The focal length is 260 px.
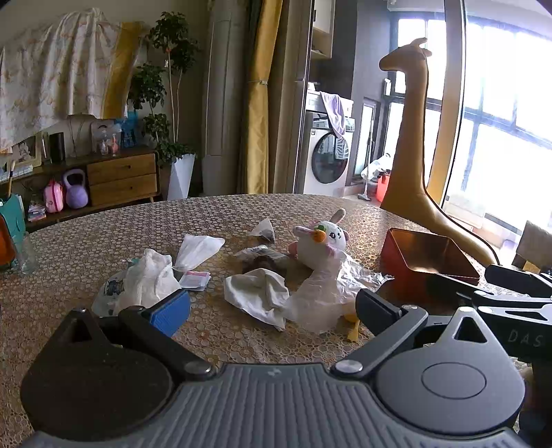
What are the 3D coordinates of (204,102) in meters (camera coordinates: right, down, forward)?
(-0.512, -0.943, 1.711)

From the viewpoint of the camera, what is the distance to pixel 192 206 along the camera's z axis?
72.0cm

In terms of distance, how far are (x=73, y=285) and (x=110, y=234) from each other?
20.4 cm

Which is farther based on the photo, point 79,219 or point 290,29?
point 290,29

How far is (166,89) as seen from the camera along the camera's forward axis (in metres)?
1.567

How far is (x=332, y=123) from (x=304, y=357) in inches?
79.28

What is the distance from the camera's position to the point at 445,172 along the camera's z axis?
1031 millimetres

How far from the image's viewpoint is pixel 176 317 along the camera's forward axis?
0.115 m

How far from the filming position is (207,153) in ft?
6.149

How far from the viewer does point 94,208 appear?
56.40 inches

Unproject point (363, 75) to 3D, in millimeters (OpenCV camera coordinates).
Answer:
(898, -1540, 2145)

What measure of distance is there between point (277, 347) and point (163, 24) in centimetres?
192.2

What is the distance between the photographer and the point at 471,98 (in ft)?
5.751

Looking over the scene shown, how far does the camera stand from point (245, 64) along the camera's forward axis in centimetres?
158.3

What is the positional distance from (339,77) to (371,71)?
0.408 meters

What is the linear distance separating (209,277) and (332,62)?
257.2cm

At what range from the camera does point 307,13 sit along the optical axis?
133.5 centimetres

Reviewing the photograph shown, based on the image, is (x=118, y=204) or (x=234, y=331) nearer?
(x=234, y=331)

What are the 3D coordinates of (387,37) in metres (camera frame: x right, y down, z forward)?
(1.309, -2.199, 2.134)

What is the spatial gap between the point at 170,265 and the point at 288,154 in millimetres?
1661

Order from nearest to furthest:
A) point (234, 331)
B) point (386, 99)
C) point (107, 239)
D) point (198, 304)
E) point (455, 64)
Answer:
point (234, 331) → point (198, 304) → point (107, 239) → point (455, 64) → point (386, 99)

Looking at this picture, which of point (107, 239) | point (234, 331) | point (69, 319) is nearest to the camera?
point (69, 319)

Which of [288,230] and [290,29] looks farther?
[290,29]
